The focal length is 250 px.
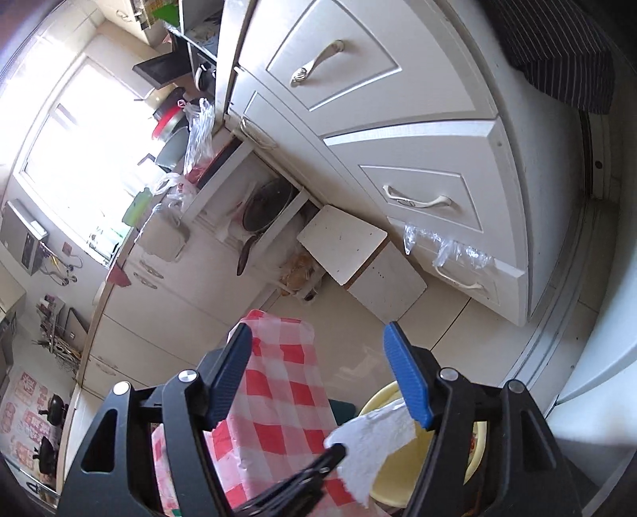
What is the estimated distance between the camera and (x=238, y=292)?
1.16 m

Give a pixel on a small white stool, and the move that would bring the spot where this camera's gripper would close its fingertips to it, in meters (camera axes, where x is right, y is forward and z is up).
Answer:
(342, 243), offset (0.065, 0.527, 0.100)

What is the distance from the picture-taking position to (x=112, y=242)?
1.27 meters

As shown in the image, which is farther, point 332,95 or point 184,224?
point 184,224

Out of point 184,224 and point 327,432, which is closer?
point 327,432

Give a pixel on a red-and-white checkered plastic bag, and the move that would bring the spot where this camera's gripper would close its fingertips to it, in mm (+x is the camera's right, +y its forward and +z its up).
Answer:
[278,382], offset (-79, 313, -192)

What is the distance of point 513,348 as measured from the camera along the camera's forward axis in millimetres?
410

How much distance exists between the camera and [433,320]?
610 millimetres

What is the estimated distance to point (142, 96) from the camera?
2.690 feet

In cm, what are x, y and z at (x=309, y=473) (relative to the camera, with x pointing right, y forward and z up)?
(-0.6, 13.2, -15.1)

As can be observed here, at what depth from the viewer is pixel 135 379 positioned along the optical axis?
107.6cm

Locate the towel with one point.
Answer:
(374, 442)

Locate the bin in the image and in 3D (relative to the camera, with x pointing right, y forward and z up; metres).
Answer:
(382, 394), at (0.105, 0.354, -0.209)

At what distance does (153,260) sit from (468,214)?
45.37 inches

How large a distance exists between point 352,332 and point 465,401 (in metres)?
0.75

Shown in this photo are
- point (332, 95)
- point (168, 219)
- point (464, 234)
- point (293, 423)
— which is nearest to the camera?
point (332, 95)

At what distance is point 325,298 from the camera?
0.96 metres

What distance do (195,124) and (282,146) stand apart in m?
0.40

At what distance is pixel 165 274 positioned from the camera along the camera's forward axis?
97.7 centimetres

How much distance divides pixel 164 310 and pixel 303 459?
104.2cm

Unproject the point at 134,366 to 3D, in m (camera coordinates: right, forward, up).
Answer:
(-1.081, 1.052, -0.584)
